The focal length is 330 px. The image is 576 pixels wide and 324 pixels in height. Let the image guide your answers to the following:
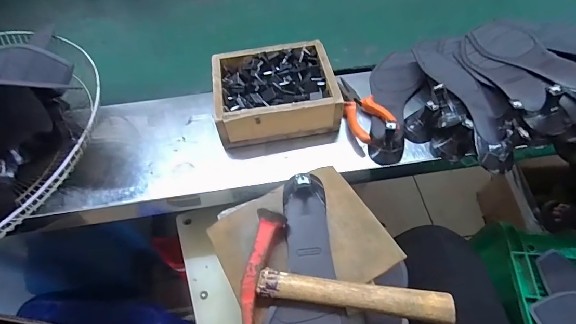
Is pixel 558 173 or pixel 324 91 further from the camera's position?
pixel 558 173

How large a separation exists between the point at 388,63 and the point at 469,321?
1.381 feet

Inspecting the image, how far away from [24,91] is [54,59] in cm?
8.5

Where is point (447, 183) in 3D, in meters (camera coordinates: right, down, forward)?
(0.628, 0.085, 1.317)

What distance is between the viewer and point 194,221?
559mm

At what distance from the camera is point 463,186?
4.210 ft

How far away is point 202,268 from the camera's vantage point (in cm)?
51.9

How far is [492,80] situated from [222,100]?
1.319 feet

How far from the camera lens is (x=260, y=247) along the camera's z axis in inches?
13.97

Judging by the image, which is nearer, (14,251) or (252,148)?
(252,148)

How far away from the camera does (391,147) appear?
47.2 cm

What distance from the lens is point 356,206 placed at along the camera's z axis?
406 mm

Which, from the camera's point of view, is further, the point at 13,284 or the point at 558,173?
the point at 558,173

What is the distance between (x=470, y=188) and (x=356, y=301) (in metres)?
1.13

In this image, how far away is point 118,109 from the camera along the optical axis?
21.91 inches

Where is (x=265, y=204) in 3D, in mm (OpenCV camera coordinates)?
(-28, 53, 410)

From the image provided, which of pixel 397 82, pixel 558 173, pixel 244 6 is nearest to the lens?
pixel 397 82

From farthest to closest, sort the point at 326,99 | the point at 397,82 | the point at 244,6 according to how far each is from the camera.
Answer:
1. the point at 244,6
2. the point at 397,82
3. the point at 326,99

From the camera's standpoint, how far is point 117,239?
1041 mm

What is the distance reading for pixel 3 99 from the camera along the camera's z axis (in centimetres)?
41.1

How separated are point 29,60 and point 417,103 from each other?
1.925ft

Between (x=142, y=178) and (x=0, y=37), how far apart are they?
33.7 centimetres

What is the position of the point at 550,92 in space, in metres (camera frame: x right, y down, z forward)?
(0.331, -0.088, 0.421)
